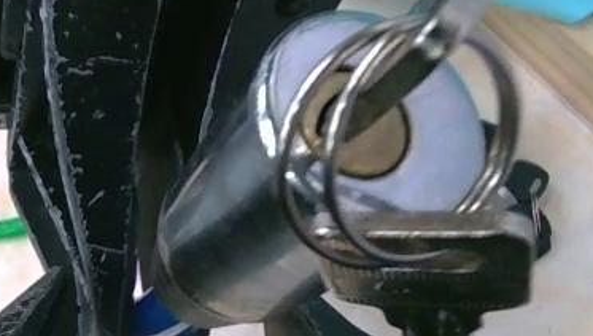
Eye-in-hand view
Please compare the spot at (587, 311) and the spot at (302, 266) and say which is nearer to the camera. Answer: The spot at (302, 266).
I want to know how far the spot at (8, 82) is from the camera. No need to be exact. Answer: 17 cm.
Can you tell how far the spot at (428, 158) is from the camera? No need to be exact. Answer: 7 cm.
